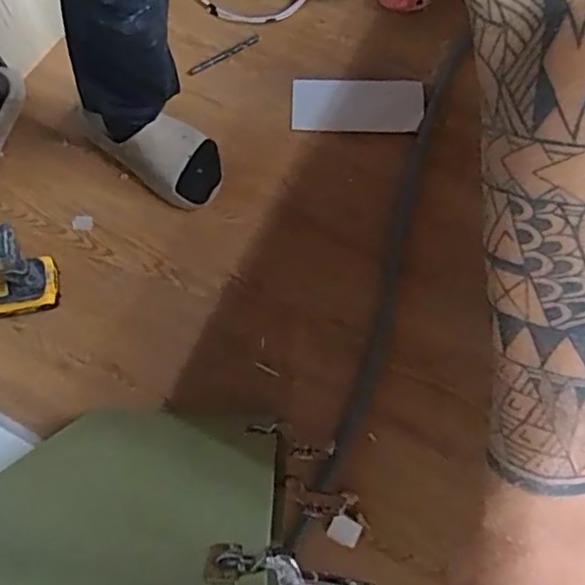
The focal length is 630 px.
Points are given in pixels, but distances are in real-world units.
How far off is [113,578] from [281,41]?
3.235 feet

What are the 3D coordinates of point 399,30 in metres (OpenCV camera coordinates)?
(0.208, -0.506, 1.170)

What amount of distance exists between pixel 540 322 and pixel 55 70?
3.665 ft

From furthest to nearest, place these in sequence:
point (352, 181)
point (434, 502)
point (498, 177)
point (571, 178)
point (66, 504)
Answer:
point (352, 181) → point (434, 502) → point (66, 504) → point (498, 177) → point (571, 178)

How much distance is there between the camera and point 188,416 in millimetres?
999

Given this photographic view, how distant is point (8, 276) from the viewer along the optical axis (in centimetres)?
93.7

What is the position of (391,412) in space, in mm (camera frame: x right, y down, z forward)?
(151, 178, 1009)

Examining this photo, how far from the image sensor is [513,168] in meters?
0.255

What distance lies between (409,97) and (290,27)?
0.909 ft

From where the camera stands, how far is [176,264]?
1.070 m

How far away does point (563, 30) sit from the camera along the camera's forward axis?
0.216 meters

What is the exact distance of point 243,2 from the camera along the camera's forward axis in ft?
3.888

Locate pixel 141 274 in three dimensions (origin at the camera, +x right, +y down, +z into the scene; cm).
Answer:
(-25.5, -3.3, 106.3)

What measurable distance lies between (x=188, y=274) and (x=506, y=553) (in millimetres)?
811

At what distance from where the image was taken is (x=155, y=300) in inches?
41.48

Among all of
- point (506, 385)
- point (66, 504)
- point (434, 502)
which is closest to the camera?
point (506, 385)

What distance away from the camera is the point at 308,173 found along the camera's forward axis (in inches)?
43.46

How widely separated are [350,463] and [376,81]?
66.0 centimetres

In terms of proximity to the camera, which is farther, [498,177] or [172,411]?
[172,411]

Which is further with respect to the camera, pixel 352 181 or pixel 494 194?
pixel 352 181

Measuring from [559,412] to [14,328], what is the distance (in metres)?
0.935

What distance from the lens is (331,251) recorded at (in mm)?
1063
